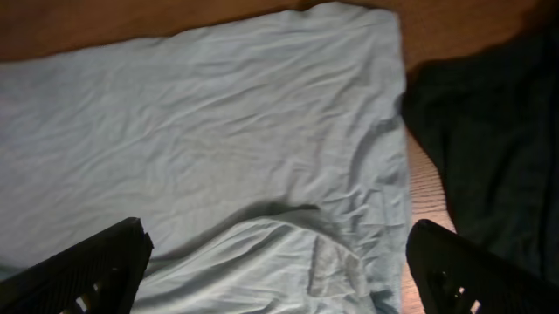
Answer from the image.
Prompt: How much does the wrist need to advance for the fingertips to be even with the cloth located at (187, 126) (centimetres)?
Response: 20.4 cm

Prompt: Report the distance the dark garment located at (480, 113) lies ahead of the fingertips along the gripper's heading. In centimetres, please.
Response: 18.0 cm

Prompt: so is the dark garment left of the tool tip or what
Response: no

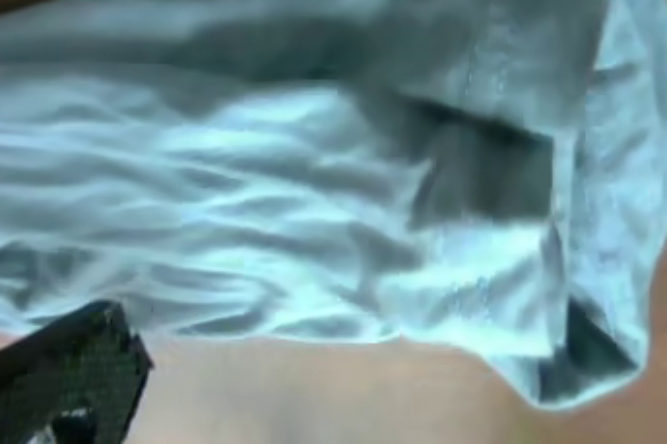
Prompt: How much does the wrist need to advance for the fingertips to be even with the cloth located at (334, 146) (centimetres)?
Response: 5.3 cm

Prompt: so is the cloth left of the tool tip or what
Response: yes

